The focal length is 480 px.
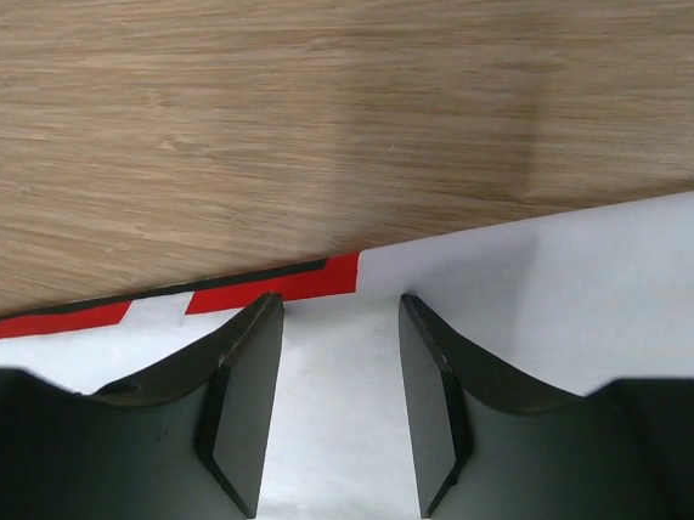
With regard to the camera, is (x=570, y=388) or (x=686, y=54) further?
(x=570, y=388)

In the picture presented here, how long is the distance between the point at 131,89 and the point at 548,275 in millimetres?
152

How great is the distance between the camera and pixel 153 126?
169mm

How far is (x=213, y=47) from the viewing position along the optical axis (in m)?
0.150

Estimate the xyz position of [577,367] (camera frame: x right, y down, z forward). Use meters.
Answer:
(0.066, 0.031, 0.136)

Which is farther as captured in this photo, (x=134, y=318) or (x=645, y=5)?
(x=134, y=318)

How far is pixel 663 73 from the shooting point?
10.8 centimetres

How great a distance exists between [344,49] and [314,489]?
0.161 metres

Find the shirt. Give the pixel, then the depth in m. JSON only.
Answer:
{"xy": [588, 275], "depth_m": 0.125}

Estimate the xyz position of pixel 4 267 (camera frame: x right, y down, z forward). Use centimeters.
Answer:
(-16.9, 0.4, 23.2)

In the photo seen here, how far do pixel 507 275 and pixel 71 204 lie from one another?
0.579 feet

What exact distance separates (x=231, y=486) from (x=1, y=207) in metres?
0.202

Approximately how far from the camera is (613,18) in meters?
0.108

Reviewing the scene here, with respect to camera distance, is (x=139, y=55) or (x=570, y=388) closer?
(x=570, y=388)

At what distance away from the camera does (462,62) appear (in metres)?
0.123

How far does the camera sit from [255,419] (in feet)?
0.357

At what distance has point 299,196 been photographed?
155 millimetres

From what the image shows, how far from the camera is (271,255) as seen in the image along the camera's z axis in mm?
167
